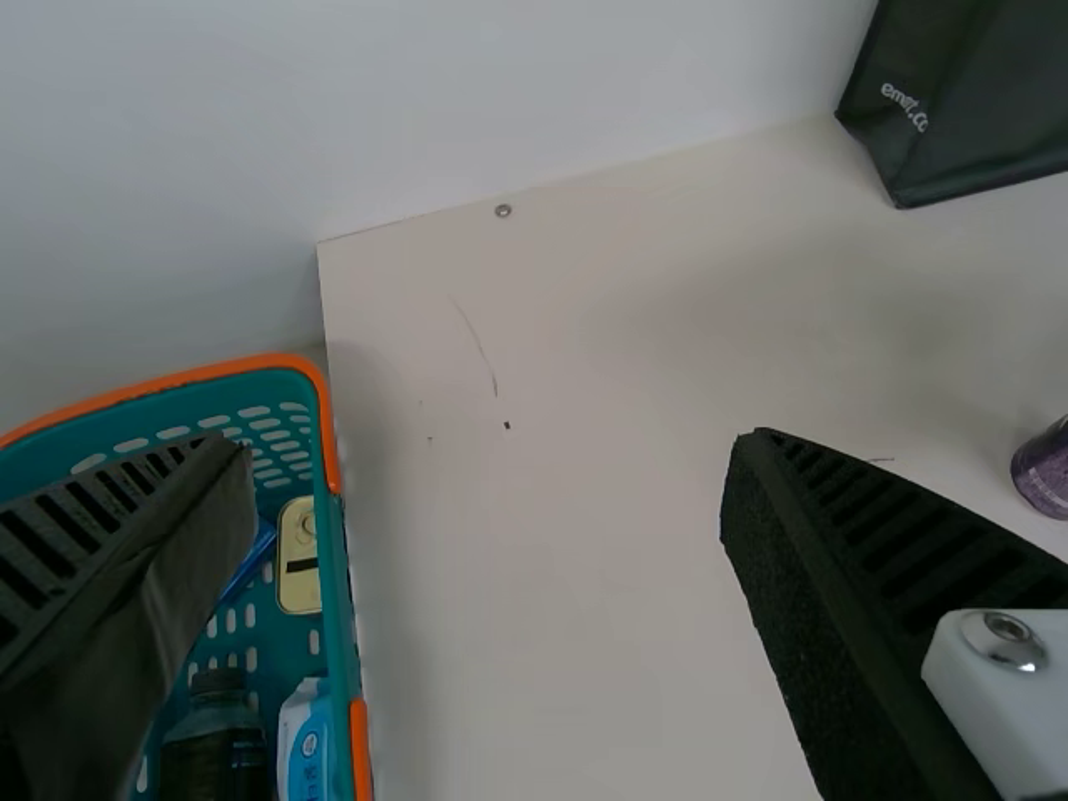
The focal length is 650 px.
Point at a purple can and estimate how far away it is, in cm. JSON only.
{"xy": [1040, 463], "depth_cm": 40.1}
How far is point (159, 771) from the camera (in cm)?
47.6
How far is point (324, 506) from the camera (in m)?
0.401
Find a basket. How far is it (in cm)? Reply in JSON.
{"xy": [269, 401], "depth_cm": 50.4}
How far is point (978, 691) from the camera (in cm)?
6.0
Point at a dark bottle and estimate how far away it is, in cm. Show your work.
Position in the image: (212, 758)
Opposite edges: (166, 734), (264, 734)
Size in pixels = 264 − 166 = 98 px
Actual size ≈ 7.0 cm
Depth = focal length × actual size / size in pixels = 650 × 7.0 / 98 = 46.4 cm
